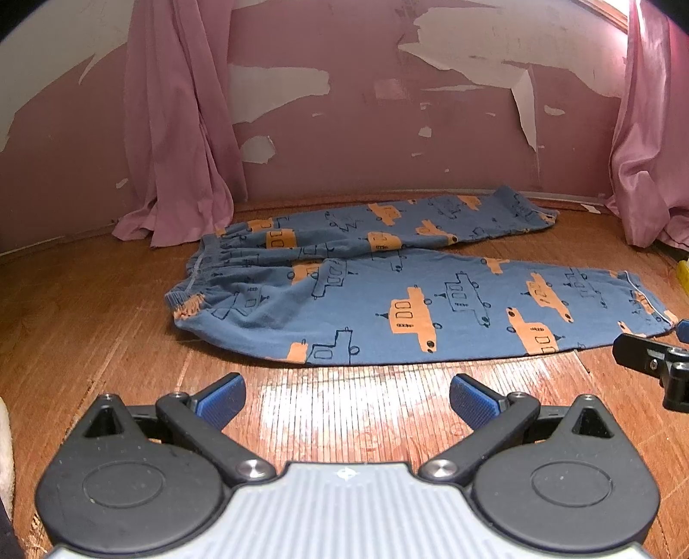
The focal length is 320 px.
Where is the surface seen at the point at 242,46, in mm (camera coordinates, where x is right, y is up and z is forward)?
(-228, 533, 495)

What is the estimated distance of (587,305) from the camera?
0.335 meters

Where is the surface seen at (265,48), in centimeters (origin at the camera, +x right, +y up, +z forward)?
(-17.7, 52.3, 50.5)

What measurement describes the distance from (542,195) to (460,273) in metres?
0.493

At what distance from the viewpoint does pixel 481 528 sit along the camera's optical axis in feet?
0.128

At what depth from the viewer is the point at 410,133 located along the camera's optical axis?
24.73 inches

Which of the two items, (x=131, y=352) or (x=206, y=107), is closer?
(x=131, y=352)

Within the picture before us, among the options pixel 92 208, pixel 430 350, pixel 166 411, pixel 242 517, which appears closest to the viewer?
pixel 242 517

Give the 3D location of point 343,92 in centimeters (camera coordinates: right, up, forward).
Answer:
(-1.2, 43.0, 57.4)

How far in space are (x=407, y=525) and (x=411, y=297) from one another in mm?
345

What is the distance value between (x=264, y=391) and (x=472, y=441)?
0.250 meters

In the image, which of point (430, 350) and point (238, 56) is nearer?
point (430, 350)

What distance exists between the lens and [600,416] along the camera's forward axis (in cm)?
6.7

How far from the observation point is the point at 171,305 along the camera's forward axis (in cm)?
37.1

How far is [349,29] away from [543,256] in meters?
0.586

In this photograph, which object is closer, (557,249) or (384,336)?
(384,336)

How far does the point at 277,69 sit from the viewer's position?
53.6 centimetres

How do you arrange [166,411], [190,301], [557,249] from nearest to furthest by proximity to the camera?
[166,411]
[190,301]
[557,249]

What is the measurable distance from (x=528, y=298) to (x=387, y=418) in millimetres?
243

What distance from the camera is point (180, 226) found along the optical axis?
0.538 metres

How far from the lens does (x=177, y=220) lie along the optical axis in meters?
0.545

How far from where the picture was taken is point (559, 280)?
15.15 inches

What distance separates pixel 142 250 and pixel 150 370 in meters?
0.353
